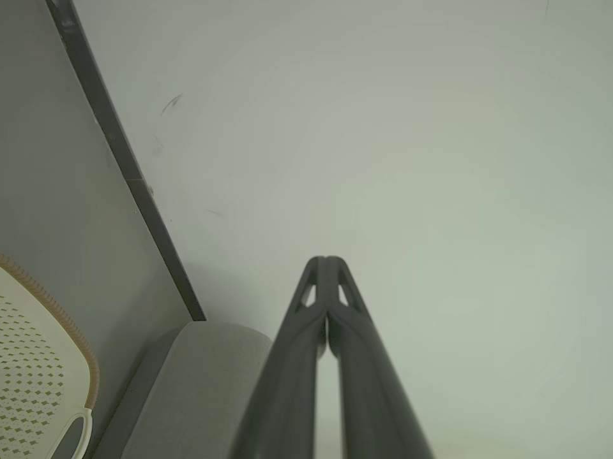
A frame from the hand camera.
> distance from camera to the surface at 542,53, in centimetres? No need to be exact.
34 centimetres
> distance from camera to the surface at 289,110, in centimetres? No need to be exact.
43 centimetres
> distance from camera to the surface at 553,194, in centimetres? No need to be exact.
40 centimetres
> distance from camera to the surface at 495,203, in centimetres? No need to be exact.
42 centimetres
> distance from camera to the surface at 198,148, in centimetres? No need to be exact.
49 centimetres
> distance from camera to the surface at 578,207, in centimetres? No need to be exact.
40 centimetres
